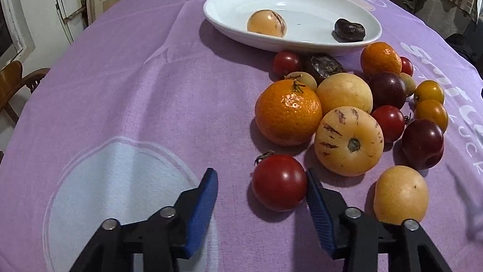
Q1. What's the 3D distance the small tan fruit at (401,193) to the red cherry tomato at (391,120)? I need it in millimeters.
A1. Straight-line distance, the small tan fruit at (401,193) to the red cherry tomato at (391,120): 62mm.

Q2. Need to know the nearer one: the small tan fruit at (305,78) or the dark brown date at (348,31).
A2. From the camera's viewpoint, the closer of the small tan fruit at (305,78) and the dark brown date at (348,31) is the small tan fruit.

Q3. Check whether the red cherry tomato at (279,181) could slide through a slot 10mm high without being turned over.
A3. No

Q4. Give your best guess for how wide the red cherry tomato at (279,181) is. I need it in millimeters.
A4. Side to side, the width of the red cherry tomato at (279,181) is about 31mm.

